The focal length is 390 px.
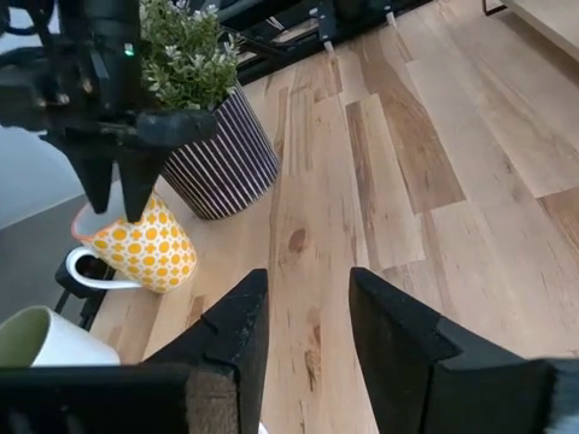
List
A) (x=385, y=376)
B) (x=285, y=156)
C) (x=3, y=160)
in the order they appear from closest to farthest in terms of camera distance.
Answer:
(x=385, y=376)
(x=285, y=156)
(x=3, y=160)

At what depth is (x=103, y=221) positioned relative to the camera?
0.369m

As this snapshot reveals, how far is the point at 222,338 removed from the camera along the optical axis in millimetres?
65

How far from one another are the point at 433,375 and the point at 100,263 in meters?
0.477

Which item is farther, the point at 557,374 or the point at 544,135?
the point at 544,135

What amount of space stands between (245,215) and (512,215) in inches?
10.37

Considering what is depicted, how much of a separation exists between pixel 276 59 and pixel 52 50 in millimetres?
512

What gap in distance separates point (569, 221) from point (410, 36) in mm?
404

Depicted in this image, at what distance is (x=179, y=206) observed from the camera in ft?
1.719

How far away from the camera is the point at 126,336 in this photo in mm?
389

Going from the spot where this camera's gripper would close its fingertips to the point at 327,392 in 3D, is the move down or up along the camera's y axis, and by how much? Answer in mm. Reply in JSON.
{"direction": "down", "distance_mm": 100}

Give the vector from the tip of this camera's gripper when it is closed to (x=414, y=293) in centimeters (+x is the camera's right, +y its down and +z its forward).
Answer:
(8.4, 3.7, 17.9)

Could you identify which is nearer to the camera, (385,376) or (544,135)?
(385,376)

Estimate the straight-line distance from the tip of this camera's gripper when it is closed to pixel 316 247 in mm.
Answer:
255

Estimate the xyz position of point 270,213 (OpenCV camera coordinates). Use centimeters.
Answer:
(-2.1, -0.3, 42.8)

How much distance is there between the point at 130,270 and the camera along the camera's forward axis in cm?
37.7

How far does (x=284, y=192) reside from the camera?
0.446 m

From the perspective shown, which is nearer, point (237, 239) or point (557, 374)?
point (557, 374)

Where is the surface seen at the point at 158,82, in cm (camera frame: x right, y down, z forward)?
(-11.6, -11.9, 34.3)

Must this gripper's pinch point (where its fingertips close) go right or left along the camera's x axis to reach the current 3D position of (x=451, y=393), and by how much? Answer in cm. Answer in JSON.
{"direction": "right", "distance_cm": 1.7}

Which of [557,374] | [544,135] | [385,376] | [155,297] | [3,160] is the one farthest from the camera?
[3,160]

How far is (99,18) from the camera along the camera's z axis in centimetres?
26.5

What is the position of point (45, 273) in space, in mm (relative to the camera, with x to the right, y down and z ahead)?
(-1491, 342, 2317)

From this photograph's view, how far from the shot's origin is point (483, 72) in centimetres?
44.0

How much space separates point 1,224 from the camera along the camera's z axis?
10.142 feet

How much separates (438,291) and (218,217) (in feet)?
0.874

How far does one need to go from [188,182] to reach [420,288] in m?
0.262
